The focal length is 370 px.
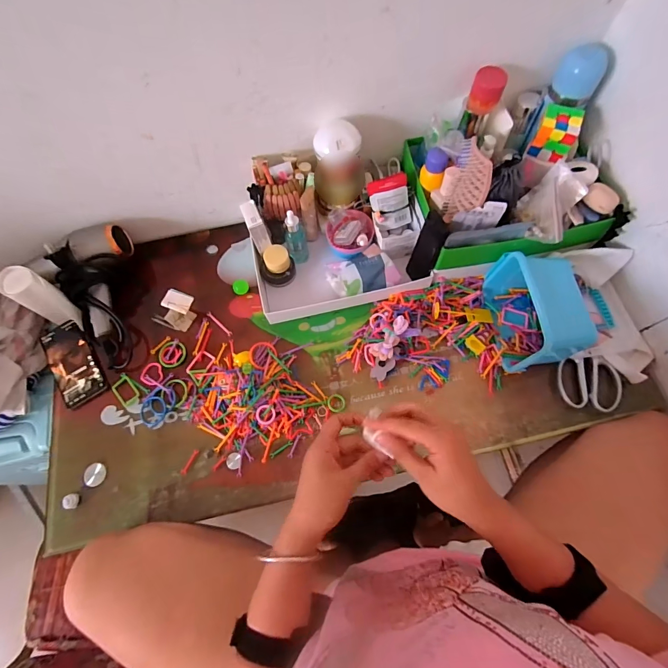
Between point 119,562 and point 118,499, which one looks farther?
point 118,499

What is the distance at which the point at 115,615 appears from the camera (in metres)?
0.447

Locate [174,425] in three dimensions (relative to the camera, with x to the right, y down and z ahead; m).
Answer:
(-0.260, 0.150, 0.610)

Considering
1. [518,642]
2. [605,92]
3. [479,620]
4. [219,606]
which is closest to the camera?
[518,642]

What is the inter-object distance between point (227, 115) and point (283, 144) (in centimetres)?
9.5

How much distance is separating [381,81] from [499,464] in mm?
1128

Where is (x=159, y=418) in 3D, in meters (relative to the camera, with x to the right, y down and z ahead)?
(-0.287, 0.140, 0.614)

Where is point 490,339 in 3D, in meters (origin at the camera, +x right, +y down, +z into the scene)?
(0.264, 0.008, 0.629)

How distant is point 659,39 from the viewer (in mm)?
480

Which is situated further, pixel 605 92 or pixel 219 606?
pixel 605 92

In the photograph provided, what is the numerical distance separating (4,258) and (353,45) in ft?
2.824

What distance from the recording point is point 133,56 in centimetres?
47.9

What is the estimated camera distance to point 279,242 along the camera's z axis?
26.44 inches

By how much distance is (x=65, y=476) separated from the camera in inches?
22.71

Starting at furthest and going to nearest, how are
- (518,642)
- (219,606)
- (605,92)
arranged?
(605,92) > (219,606) > (518,642)

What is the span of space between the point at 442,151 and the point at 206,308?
18.76 inches

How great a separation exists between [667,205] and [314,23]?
54.5cm

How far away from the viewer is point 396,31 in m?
0.541

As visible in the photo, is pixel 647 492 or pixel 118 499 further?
pixel 118 499

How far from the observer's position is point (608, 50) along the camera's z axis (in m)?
0.532

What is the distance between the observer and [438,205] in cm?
61.1

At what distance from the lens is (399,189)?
616mm

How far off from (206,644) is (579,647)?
0.402m
